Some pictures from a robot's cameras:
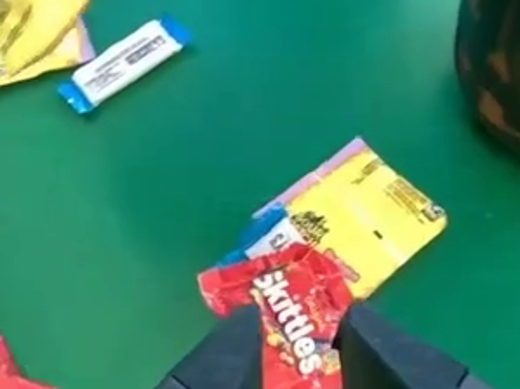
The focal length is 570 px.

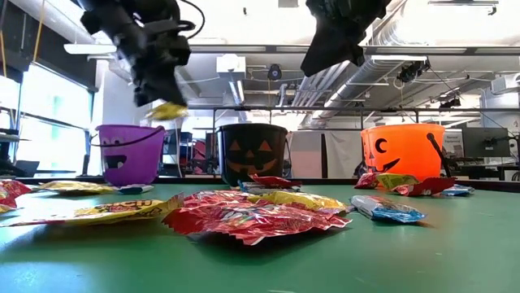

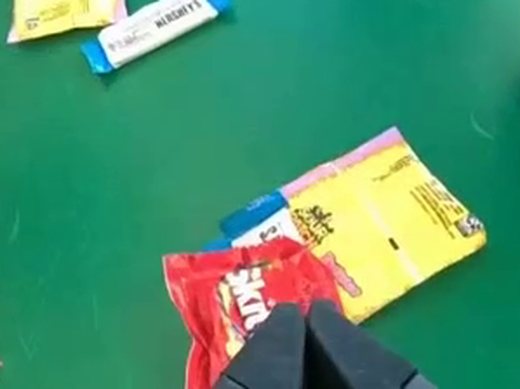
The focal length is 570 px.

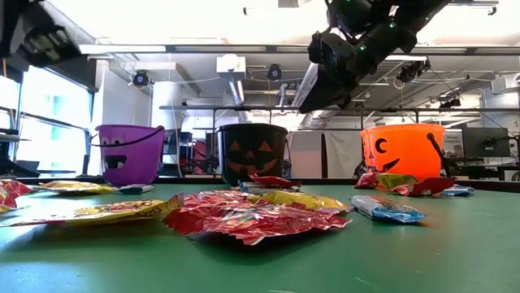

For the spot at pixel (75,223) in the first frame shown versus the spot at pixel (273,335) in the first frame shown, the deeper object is the spot at pixel (75,223) in the first frame shown.
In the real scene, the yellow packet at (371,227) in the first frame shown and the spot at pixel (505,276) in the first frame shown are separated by 0.076 meters, point to point.
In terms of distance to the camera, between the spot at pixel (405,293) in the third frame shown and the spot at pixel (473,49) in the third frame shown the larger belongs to the spot at pixel (473,49) in the third frame shown.
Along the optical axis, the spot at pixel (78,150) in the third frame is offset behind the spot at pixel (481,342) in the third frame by 0.094 meters.
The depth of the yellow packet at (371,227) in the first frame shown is 0.314 meters.
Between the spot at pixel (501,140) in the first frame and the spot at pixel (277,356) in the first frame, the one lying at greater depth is the spot at pixel (501,140) in the first frame.
